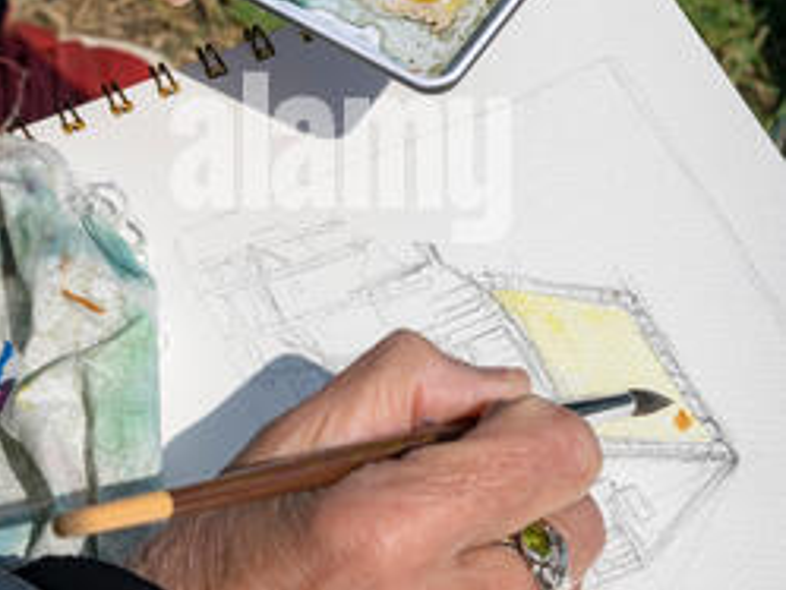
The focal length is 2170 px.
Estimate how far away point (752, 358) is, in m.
0.606
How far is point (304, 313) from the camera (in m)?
0.619
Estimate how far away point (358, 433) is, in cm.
55.3
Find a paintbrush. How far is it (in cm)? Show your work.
Location: (307, 471)
Edges: (55, 528), (661, 395)
Size in the image = √((661 − 55)² + (528 − 395)²) = 620 px
Physical size ≈ 14.9 cm
Depth = focal length × physical size ÷ size in the image = 2170 × 14.9 ÷ 620 = 52.1 cm
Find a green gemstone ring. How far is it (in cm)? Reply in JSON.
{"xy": [544, 560], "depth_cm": 54.4}
